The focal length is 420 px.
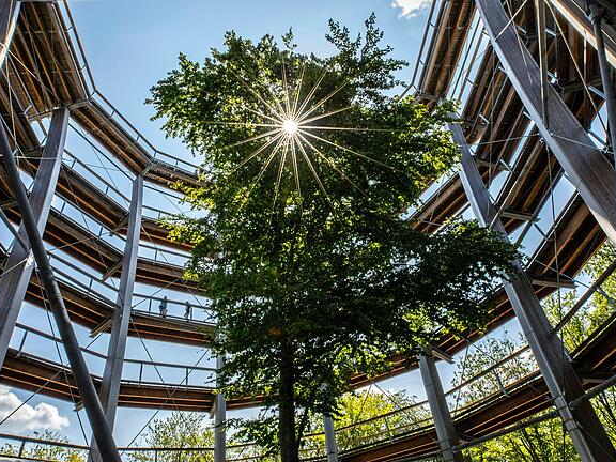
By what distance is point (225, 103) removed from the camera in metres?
7.27

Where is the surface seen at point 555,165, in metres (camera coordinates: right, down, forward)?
(6.01, -1.61, 10.65)

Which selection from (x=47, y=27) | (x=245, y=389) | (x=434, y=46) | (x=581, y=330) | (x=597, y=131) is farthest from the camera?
(x=581, y=330)

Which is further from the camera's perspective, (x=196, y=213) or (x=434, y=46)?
(x=434, y=46)

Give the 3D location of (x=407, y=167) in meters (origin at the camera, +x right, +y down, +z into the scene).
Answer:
(1.79, -1.15, 7.71)

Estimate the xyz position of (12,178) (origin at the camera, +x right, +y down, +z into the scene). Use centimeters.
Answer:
(-179, -32, 243)

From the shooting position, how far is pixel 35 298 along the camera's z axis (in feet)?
40.9

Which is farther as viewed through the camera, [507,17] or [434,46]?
[434,46]

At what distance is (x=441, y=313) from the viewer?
7280 mm

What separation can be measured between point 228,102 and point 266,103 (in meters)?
0.67

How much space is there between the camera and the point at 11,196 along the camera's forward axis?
11162 millimetres

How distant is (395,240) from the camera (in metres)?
7.11

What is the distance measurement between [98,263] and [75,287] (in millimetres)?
3325

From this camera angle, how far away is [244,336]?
21.0 feet

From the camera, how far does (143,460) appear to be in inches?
663

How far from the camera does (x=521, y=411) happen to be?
11.5 meters

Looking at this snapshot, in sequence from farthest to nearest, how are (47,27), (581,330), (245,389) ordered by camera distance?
1. (581,330)
2. (47,27)
3. (245,389)

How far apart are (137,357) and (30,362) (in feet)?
11.0

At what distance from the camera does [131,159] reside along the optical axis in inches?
610

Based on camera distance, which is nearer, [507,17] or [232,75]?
[232,75]

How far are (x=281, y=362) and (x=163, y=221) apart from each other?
341 centimetres

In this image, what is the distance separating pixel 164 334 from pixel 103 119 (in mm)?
8058

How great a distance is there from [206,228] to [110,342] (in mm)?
7286
